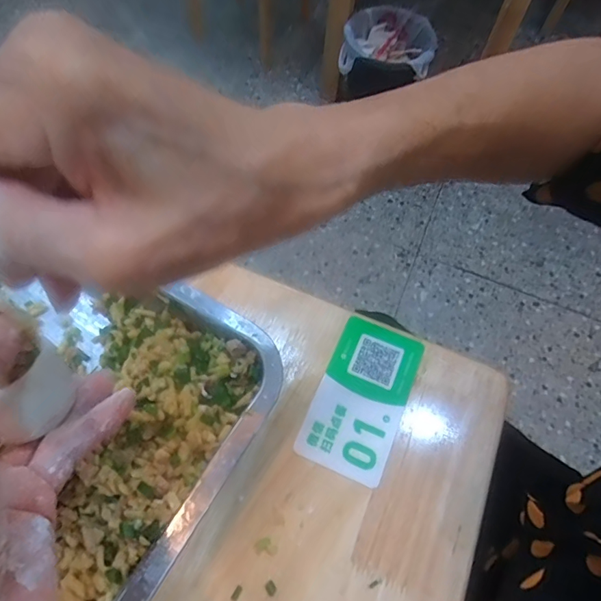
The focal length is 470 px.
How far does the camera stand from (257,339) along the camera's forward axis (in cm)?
29.8

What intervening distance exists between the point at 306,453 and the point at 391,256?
984 millimetres

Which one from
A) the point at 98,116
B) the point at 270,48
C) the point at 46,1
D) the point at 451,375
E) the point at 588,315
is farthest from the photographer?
the point at 46,1

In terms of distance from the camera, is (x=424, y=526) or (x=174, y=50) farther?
(x=174, y=50)

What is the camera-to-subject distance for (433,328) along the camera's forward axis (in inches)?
45.94

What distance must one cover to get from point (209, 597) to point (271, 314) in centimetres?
18.2

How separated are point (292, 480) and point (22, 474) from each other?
0.158 meters

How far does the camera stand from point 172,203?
135mm

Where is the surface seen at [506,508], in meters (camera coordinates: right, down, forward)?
(0.211, 0.213, 0.486)

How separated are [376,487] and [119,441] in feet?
0.526

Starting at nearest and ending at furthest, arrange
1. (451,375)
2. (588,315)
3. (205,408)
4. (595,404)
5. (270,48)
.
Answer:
1. (205,408)
2. (451,375)
3. (595,404)
4. (588,315)
5. (270,48)

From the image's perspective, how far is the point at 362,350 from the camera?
0.346 meters

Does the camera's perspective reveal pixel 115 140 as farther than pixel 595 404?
No

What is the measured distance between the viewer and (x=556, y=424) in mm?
1081

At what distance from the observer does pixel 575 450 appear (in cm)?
105.5

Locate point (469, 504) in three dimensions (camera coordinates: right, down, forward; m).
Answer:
(0.106, 0.129, 0.299)

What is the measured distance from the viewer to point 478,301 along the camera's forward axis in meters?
1.214

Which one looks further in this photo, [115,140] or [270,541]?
[270,541]

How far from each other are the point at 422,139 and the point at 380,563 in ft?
0.791

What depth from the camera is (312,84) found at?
1598 millimetres

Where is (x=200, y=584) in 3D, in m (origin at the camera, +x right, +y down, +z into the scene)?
(-0.057, 0.164, 0.273)

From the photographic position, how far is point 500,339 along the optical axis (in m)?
1.164

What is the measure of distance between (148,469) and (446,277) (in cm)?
110.7
